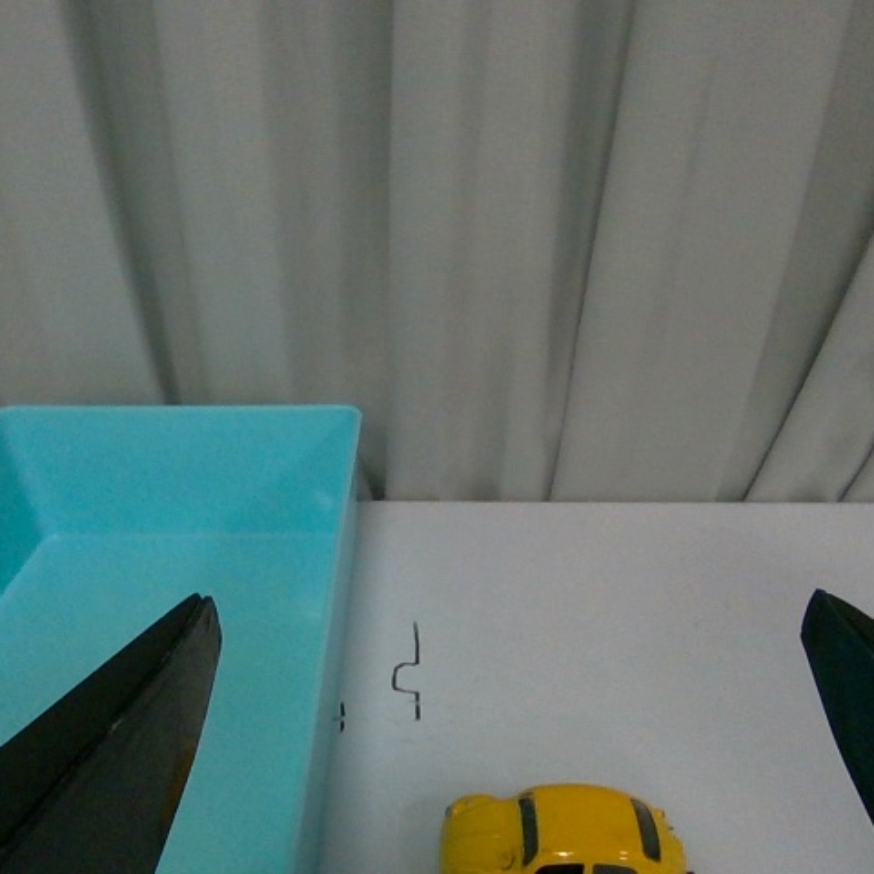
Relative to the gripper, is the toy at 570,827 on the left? no
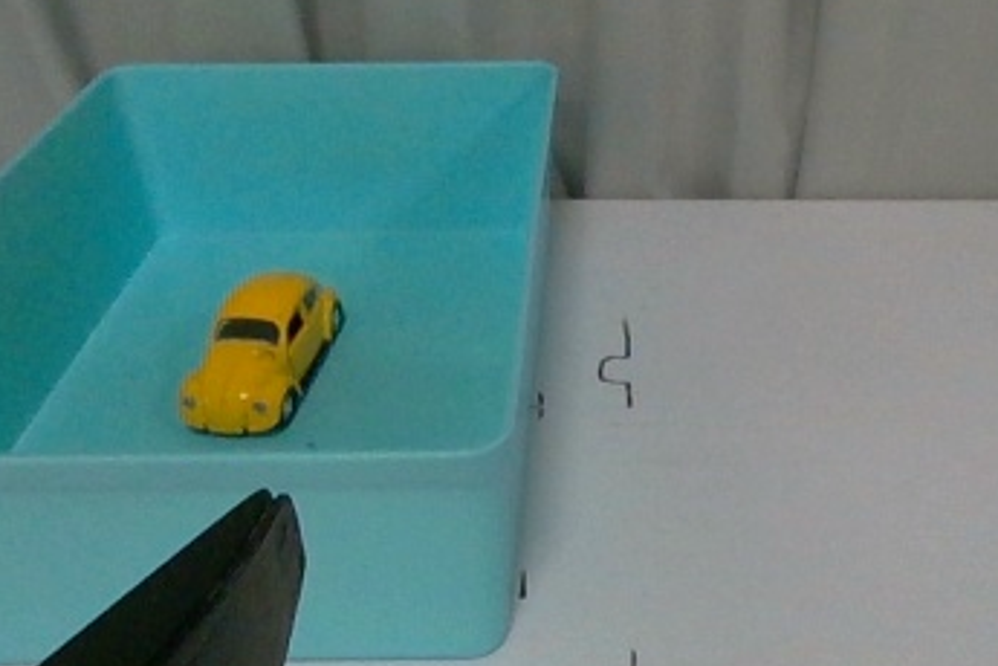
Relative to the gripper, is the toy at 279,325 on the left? yes
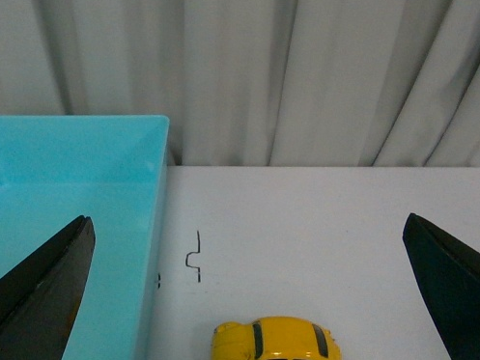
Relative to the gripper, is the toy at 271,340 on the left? no
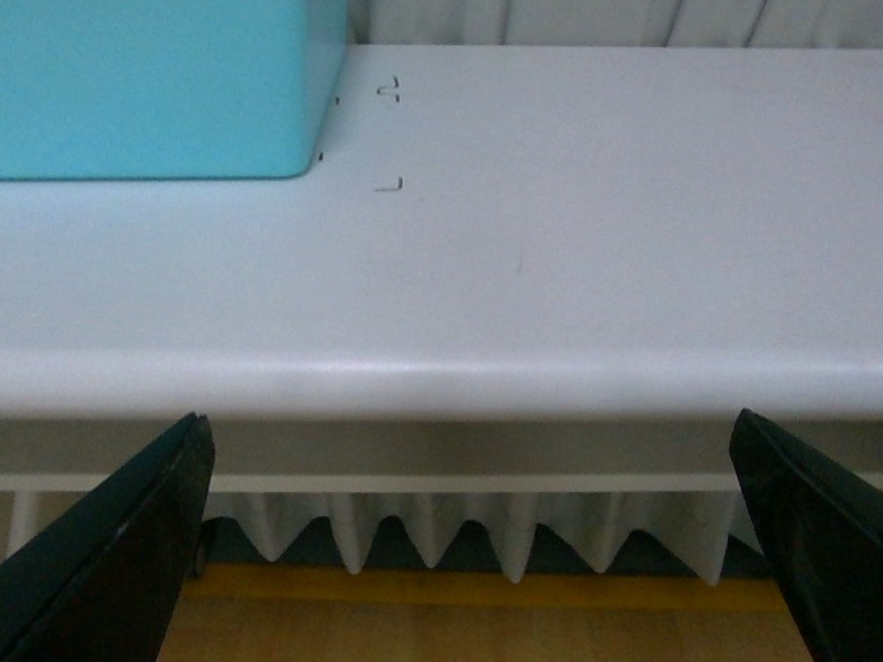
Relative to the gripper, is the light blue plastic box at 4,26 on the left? yes
